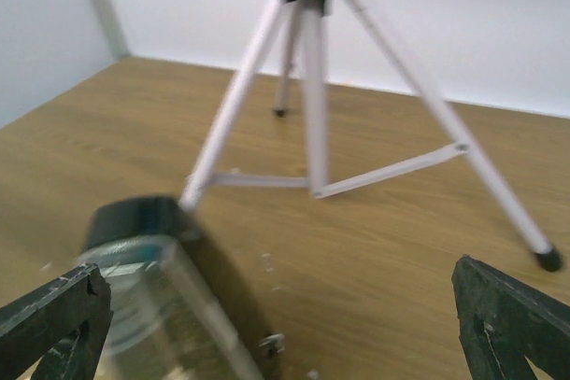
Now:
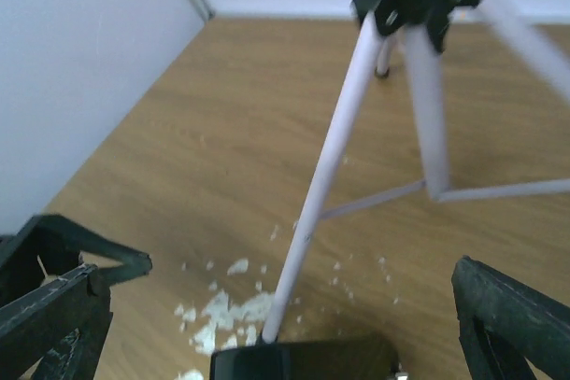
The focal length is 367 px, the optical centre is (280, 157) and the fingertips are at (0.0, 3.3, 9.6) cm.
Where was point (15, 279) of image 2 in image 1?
out of view
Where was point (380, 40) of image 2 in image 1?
[285, 4]
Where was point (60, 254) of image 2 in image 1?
out of view
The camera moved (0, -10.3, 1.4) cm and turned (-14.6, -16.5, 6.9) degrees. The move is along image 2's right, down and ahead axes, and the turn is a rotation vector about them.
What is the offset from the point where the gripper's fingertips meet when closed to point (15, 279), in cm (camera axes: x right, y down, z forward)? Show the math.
In image 1: out of view, so can't triangulate
Depth ≈ 23.0 cm
Right of the camera ≈ -16.8 cm
Down from the camera ≈ 7.8 cm
From the fingertips = (right, down, depth) − fingertips = (-16.8, 7.8, 23.0) − (0.0, 3.3, 9.6) = (-16.8, 4.5, 13.4) cm
Between the fingers? no
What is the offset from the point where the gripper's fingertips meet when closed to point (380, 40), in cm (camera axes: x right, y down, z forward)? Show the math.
In image 1: (285, 4)
Lens distortion: small
Corrected for the turn = (285, 4) rotated by (14.6, 16.5, -6.9) degrees = (375, -139)
Shift in y = -139 − 40 = -179 px
Pixels from centre = -139 − 157 = -296 px
Depth = (focal length × move down − pixels from centre × move ahead) / shift = (367 × (-10.3) − (-296) × 1.4) / (-179) = (-3780.1 − (-414.4)) / (-179) = -3365.7 / (-179) = 18.8 cm
Right of the camera = (x − centre x) × depth / focal length = (380 − 280) × 18.8 / 367 = 5.1 cm
Down from the camera = (y − centre y) × depth / focal length = (40 − 157) × 18.8 / 367 = -6.0 cm
From the fingertips = (right, down, depth) − fingertips = (5.1, -6.0, 18.8) − (0.0, 3.3, 9.6) = (5.1, -9.3, 9.2) cm
Between the fingers? no
